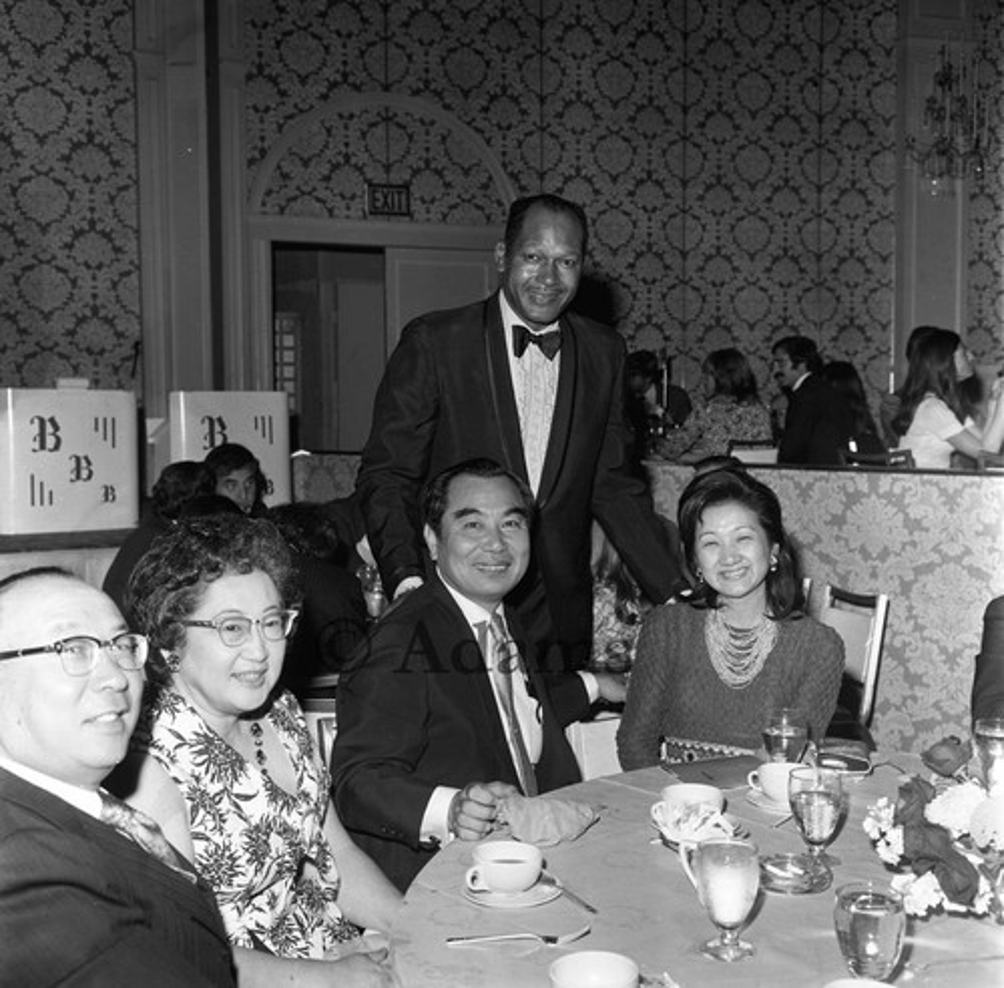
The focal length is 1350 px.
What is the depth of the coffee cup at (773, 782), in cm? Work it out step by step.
Edges: (747, 777), (789, 789)
Real span ≈ 6.4 cm
Span in the image = √((789 − 747)² + (789 − 777)²) = 44 px
Distance = focal length × real span ÷ span in the image = 1350 × 6.4 ÷ 44 = 196.4 cm
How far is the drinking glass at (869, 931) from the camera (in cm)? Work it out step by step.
Edges: (871, 883), (871, 979)
Real span ≈ 9.7 cm
Span in the image = 979 − 883 = 96 px
Distance = focal length × real span ÷ span in the image = 1350 × 9.7 ÷ 96 = 136.4 cm
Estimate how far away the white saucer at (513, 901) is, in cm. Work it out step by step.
Edges: (464, 897), (561, 895)
Real span ≈ 11.5 cm
Span in the image = √((561 − 464)² + (897 − 895)²) = 97 px
Distance = focal length × real span ÷ span in the image = 1350 × 11.5 ÷ 97 = 160.1 cm
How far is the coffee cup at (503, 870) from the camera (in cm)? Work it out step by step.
Edges: (471, 867), (544, 867)
Real span ≈ 8.7 cm
Span in the image = 544 − 471 = 73 px
Distance = focal length × real span ÷ span in the image = 1350 × 8.7 ÷ 73 = 160.9 cm
